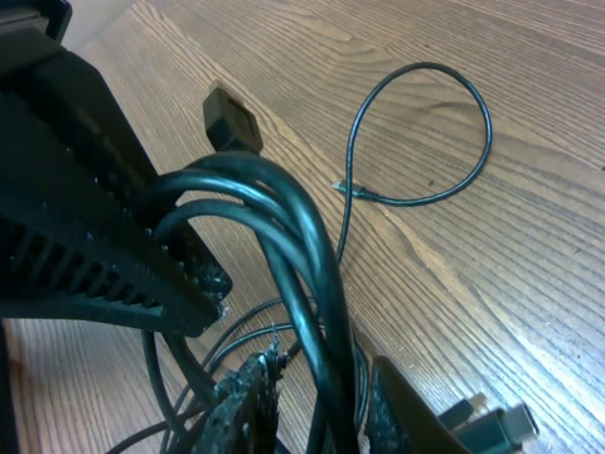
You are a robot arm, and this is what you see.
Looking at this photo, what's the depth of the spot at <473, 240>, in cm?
28.3
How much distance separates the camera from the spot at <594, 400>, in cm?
21.4
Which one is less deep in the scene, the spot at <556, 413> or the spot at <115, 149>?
spot at <115, 149>
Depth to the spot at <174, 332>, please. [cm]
12.4
